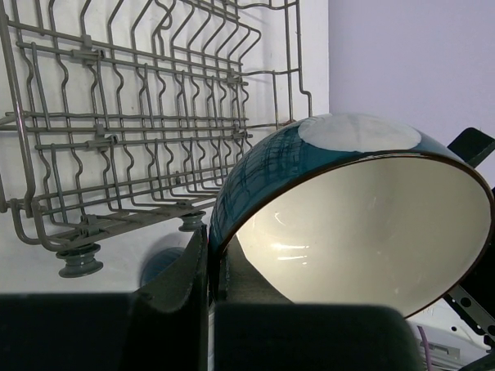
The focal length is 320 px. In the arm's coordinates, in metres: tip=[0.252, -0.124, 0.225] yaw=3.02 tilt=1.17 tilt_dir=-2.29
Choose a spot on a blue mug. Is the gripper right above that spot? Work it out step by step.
Blue mug: at (348, 207)
Where the gripper would land: (29, 213)
Offset right in the picture ≈ 0.057 m
Offset up in the picture ≈ 0.013 m
Picture right, in the arm's axes = (cos(yaw), sin(yaw)) = (cos(3.02), sin(3.02)) = (-0.993, 0.121)
Picture up, in the arm's axes = (-sin(yaw), cos(yaw)) = (-0.121, -0.993)
Move = offset right × picture right + offset up × picture up = 0.057 × (-0.993, 0.121) + 0.013 × (-0.121, -0.993) = (-0.058, -0.006) m
Goal = tip + move = (0.252, -0.124) + (-0.058, -0.006) = (0.194, -0.130) m
Distance to move = √((-0.058)² + (-0.006)²) = 0.058 m
Lined up (within 0.02 m)? 0.058 ≥ 0.02, so no
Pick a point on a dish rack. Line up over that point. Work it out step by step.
Dish rack: at (132, 114)
Where the gripper would land: (29, 213)
Offset right in the picture ≈ 0.100 m
Offset up in the picture ≈ 0.105 m
Picture right, in the arm's axes = (cos(yaw), sin(yaw)) = (cos(3.02), sin(3.02)) = (-0.993, 0.121)
Picture up, in the arm's axes = (-sin(yaw), cos(yaw)) = (-0.121, -0.993)
Move = offset right × picture right + offset up × picture up = 0.100 × (-0.993, 0.121) + 0.105 × (-0.121, -0.993) = (-0.112, -0.092) m
Goal = tip + move = (0.252, -0.124) + (-0.112, -0.092) = (0.140, -0.216) m
Distance to move = √((-0.112)² + (-0.092)²) = 0.145 m
Lined up before the move (within 0.02 m)? 0.145 ≥ 0.02, so no
